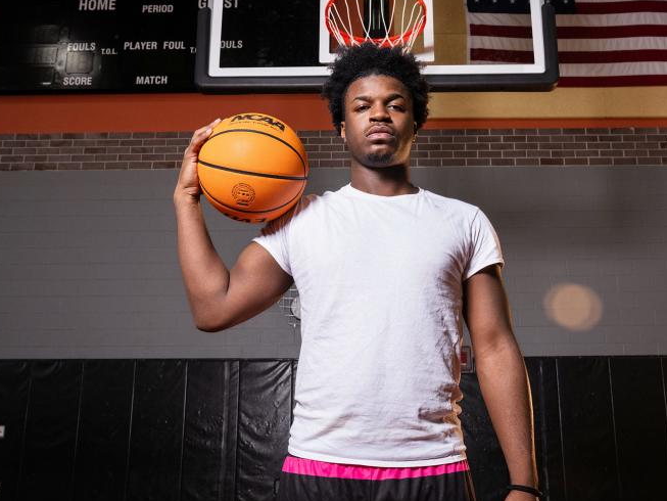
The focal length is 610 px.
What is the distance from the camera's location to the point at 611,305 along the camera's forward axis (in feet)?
15.9

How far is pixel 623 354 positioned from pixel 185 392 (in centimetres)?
351

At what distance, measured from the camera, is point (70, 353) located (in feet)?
16.9

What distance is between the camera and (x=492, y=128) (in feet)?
17.4

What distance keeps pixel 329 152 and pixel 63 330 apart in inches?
103

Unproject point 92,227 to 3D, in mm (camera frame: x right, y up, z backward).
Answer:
(-2019, 190, -5409)

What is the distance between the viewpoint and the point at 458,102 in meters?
5.33

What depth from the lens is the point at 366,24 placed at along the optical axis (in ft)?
12.7

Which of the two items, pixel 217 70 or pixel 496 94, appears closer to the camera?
pixel 217 70

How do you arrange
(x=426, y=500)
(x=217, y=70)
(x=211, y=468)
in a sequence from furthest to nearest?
(x=211, y=468), (x=217, y=70), (x=426, y=500)

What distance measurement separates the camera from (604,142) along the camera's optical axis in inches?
203

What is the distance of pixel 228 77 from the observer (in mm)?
3474

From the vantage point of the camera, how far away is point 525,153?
521cm

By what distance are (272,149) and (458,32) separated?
4.18 m

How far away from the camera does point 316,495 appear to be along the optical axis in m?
1.25

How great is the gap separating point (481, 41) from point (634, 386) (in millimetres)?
3097

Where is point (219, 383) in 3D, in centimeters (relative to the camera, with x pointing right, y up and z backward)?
(-90, -106, -495)

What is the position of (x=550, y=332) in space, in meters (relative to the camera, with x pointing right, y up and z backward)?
(1.76, -0.67, -4.83)

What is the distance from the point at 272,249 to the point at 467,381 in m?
3.64

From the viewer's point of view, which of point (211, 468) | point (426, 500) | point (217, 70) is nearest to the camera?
point (426, 500)

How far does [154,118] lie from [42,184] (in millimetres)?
1101

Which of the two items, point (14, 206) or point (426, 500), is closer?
point (426, 500)
